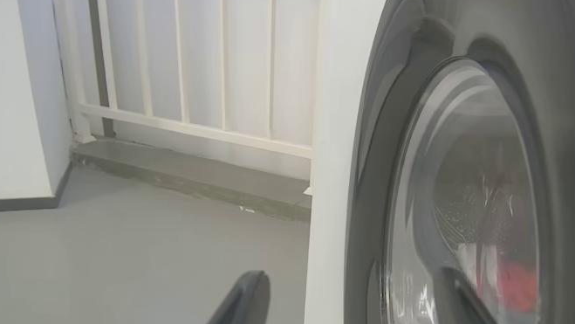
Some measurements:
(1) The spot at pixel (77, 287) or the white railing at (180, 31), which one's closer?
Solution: The spot at pixel (77, 287), it seems.
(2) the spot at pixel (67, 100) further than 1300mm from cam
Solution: yes
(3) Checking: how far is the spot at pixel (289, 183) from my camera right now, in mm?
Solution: About 1742mm.
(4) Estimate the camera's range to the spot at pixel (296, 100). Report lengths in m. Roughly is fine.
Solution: About 1.61m from the camera.
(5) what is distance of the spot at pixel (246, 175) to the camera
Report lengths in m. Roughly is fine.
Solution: 1.82m, roughly.
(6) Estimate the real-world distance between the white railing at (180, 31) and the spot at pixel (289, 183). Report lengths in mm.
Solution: They're about 676mm apart.
